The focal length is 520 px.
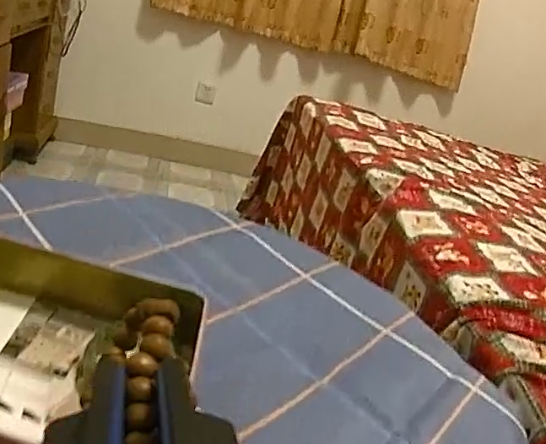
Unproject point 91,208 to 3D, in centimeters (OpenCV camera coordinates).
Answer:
(-16.6, -1.3, 45.5)

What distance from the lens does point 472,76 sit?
2.493 m

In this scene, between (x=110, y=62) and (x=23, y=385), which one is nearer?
(x=23, y=385)

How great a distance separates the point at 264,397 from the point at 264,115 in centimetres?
222.3

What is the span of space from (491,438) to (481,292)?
289 mm

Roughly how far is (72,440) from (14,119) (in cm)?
210.9

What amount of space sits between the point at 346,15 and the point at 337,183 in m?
1.440

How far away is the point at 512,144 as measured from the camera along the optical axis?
8.843 feet

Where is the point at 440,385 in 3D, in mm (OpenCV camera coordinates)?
(135, 120, 371)

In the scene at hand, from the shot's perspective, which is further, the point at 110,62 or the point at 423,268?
the point at 110,62

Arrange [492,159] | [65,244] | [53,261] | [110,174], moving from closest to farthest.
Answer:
[53,261] → [65,244] → [492,159] → [110,174]

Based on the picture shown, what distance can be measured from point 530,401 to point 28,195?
510 mm

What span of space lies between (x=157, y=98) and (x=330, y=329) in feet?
6.936

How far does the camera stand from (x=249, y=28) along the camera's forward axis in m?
2.175

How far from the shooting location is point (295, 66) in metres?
2.366

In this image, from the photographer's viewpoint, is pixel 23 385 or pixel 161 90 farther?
pixel 161 90

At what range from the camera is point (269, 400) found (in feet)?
1.044

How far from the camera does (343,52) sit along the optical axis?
7.571 feet

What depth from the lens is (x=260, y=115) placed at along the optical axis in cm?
244.9

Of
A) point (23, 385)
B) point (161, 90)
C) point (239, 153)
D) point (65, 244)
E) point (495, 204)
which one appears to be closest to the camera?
point (23, 385)

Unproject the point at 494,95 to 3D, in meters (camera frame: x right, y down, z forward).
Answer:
(1.227, -0.662, 2.553)

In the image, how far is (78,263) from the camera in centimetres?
31.1

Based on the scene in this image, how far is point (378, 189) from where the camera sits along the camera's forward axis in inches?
35.50
